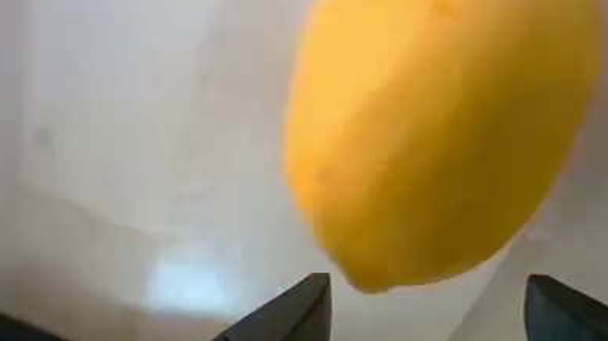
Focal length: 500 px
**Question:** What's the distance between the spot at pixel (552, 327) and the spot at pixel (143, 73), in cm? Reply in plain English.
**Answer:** ~11.8 centimeters

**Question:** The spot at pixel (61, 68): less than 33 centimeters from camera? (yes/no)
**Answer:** Yes.

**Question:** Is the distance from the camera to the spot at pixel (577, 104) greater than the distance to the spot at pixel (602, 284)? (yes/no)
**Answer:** No.

